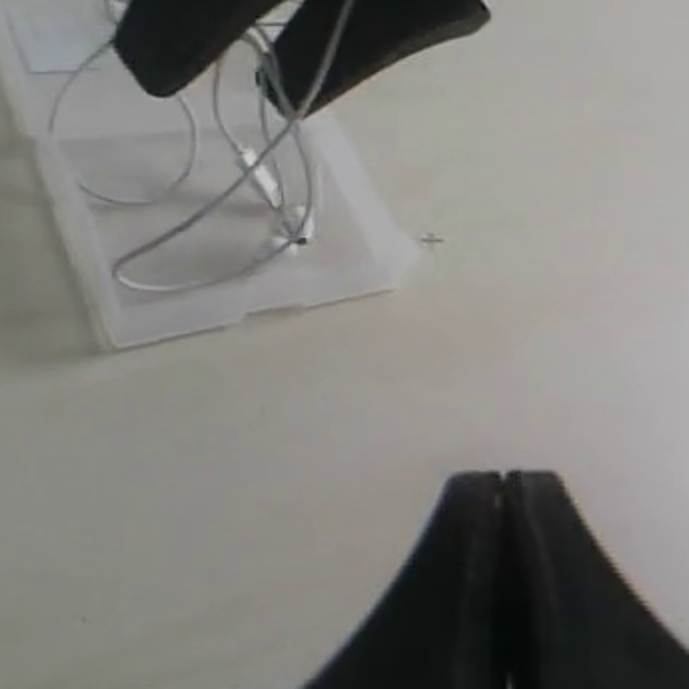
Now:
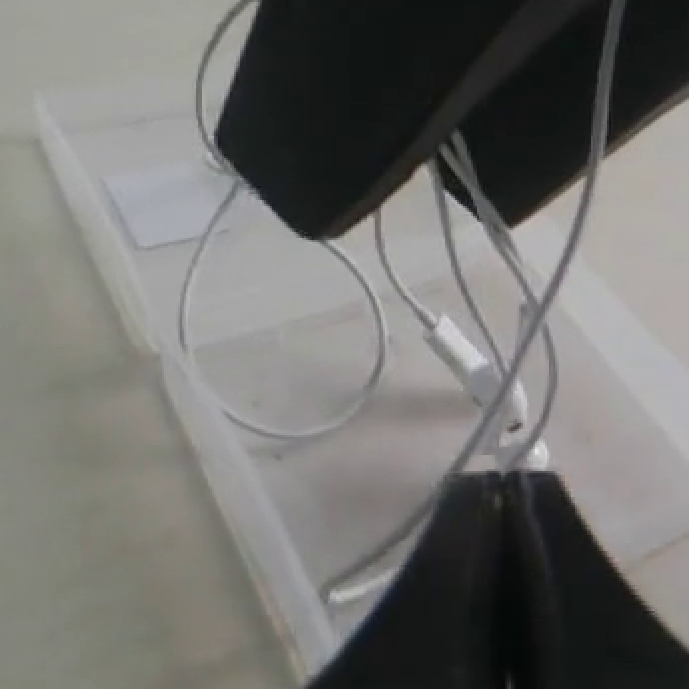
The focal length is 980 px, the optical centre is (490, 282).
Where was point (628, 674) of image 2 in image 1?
on the gripper
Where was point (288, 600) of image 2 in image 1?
[96, 288]
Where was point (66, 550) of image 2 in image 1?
out of view
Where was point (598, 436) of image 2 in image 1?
[326, 238]
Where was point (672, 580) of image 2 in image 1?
[347, 322]
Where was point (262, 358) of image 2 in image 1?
[105, 154]
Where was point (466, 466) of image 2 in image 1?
[229, 239]
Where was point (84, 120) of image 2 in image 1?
out of view
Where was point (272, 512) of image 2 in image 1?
[95, 241]
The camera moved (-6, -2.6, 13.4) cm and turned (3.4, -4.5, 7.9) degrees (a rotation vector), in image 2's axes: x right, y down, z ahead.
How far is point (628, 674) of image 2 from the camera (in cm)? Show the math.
Match in image 1: it moves with the camera, so can't triangulate
Depth ≈ 7.4 cm
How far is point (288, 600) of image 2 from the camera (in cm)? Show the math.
Match in image 1: (96, 288)
Lens distortion: small
Without the rotation = (96, 288) rotated by (-3.4, 4.5, -7.9) degrees = (190, 393)
Parallax in y = 393 - 600 = -207 px
Pixels from centre = 393 - 282 = 111 px
Depth = (focal length * move down - pixels from centre * move ahead) / parallax = (980 * (-2.6) - 111 * 13.4) / (-207) = (-2548 - 1487.4) / (-207) = -4035.4 / (-207) = 19.5 cm
